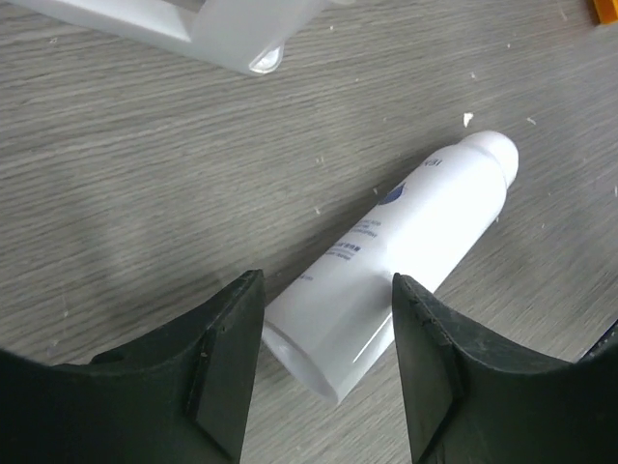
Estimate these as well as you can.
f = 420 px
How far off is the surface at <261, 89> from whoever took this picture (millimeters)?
174 millimeters

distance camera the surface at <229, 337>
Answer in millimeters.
99 millimeters

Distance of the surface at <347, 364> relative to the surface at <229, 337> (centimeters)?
5.6 centimeters

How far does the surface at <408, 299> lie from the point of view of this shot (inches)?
4.4 inches

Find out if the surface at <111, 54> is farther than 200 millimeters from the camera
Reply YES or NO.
NO

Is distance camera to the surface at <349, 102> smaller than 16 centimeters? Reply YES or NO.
NO

